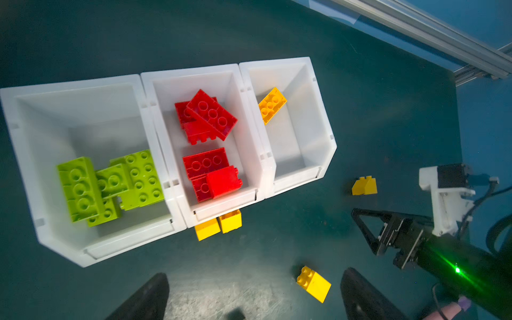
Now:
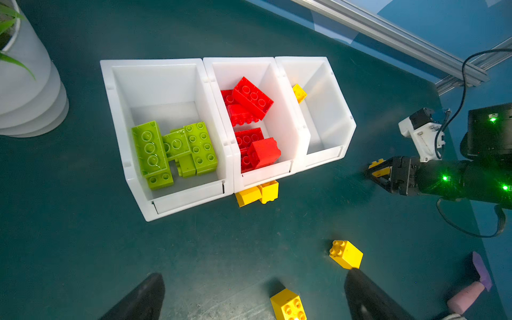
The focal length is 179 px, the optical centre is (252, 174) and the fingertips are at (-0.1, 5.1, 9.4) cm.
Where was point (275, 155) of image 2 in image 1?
[234, 188]
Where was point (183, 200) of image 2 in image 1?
[124, 242]
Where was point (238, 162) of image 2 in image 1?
[184, 202]
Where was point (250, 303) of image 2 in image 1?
out of view
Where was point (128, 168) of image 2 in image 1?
[41, 228]
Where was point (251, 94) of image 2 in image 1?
[210, 111]
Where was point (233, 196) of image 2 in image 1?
[189, 229]
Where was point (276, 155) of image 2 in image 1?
[236, 187]
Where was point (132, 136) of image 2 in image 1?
[58, 176]
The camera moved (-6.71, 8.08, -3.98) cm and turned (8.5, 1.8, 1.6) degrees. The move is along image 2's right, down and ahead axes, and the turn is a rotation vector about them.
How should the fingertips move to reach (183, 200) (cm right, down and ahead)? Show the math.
Match in image 1: (124, 242)
Lens distortion: small
Without the rotation = (124, 242) rotated by (-8.5, -1.8, -1.6) degrees = (108, 281)
Shift in y = 281 - 200 = 81 px
Pixels from centre = 281 - 174 = 107 px
Depth = (focal length * move down - pixels from centre * move ahead) / shift = (179 * 8.08 - 107 * (-3.98)) / 81 = (1446.32 - (-425.86)) / 81 = 1872.18 / 81 = 23.1 cm
Right of the camera ≈ -9.0 cm
Down from the camera ≈ 3.0 cm
Offset = (right, down, depth) - fingertips = (-9.0, 3.0, 23.1) - (-0.1, 5.1, 9.4) = (-8.9, -2.1, 13.7) cm
Would the fingertips close on that exact spot? no
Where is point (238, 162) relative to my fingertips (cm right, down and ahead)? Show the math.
Match in image 1: (184, 202)
Lens distortion: small
Without the rotation = (184, 202) rotated by (-8.5, -1.8, -1.6) degrees = (176, 233)
Shift in y = 233 - 162 = 71 px
Pixels from centre = 233 - 174 = 59 px
Depth = (focal length * move down - pixels from centre * move ahead) / shift = (179 * 8.08 - 59 * (-3.98)) / 71 = (1446.32 - (-234.82)) / 71 = 1681.14 / 71 = 23.7 cm
Right of the camera = (x - centre x) * depth / focal length = (238 - 252) * 23.7 / 179 = -1.9 cm
Down from the camera = (y - centre y) * depth / focal length = (162 - 174) * 23.7 / 179 = -1.6 cm
Offset = (right, down, depth) - fingertips = (-1.9, -1.6, 23.7) - (-0.1, 5.1, 9.4) = (-1.8, -6.7, 14.3) cm
Would the fingertips close on that exact spot? no
